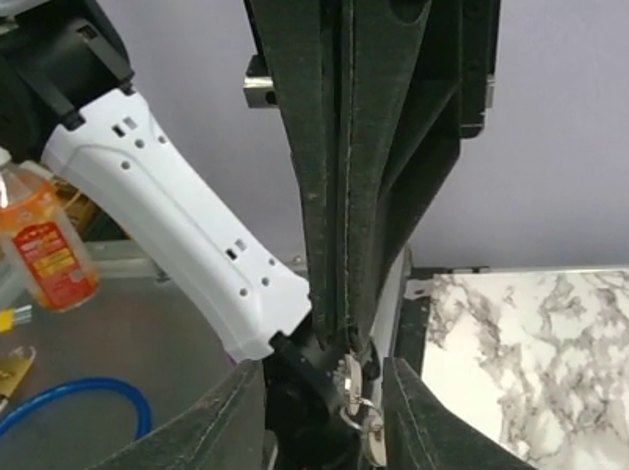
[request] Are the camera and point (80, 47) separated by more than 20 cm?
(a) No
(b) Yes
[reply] b
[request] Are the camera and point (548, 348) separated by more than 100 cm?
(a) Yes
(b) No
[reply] b
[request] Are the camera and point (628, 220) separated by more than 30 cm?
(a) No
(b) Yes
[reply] b
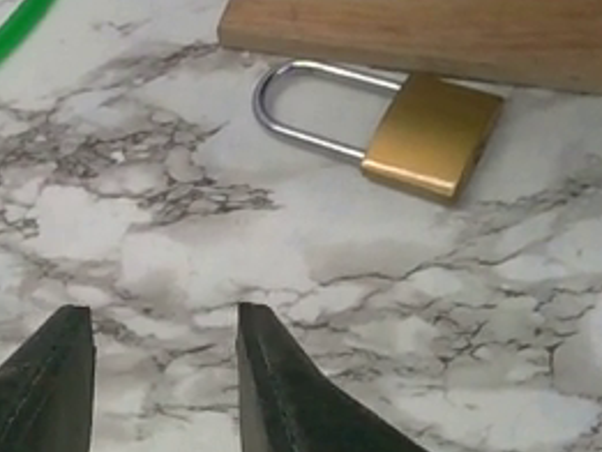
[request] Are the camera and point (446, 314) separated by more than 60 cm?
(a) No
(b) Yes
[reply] a
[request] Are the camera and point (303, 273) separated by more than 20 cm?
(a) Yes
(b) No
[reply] a
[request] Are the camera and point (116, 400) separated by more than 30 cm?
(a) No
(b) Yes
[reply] b
